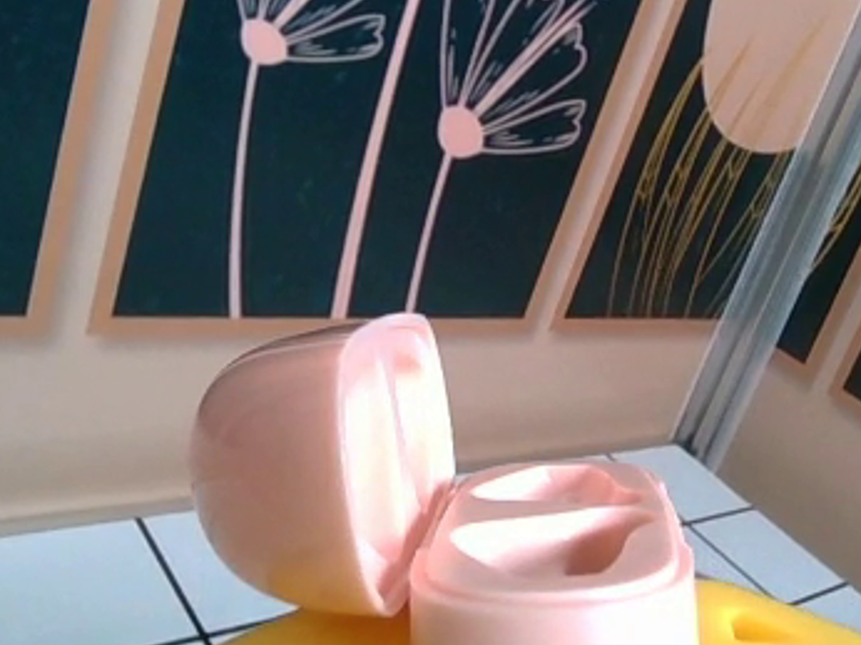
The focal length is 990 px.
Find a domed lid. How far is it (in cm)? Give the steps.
Location: (319, 449)
Endpoints: (308, 334), (339, 612)
Size in the image = √((339 − 308)² + (612 − 334)²) = 280 px
Actual size ≈ 2.0 cm
Depth = focal length × actual size ÷ size in the image = 990 × 2.0 ÷ 280 = 7.1 cm
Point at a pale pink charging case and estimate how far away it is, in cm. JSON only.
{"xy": [369, 486], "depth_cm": 7.3}
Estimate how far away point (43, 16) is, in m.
0.45
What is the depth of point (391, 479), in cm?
7.8
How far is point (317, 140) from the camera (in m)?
0.57
